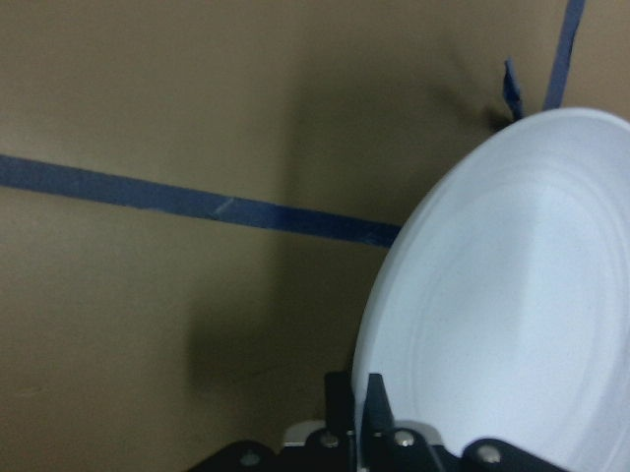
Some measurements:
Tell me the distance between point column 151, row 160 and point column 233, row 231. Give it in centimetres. Just about 3.8cm.
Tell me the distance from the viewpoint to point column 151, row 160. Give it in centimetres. Depth: 15.7cm.
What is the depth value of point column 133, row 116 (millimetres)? Approximately 154mm.
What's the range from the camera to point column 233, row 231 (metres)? Roughly 0.170m from the viewpoint.
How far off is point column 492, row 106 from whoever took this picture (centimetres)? Somewhere near 19.7cm.
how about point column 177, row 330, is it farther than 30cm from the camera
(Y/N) N.
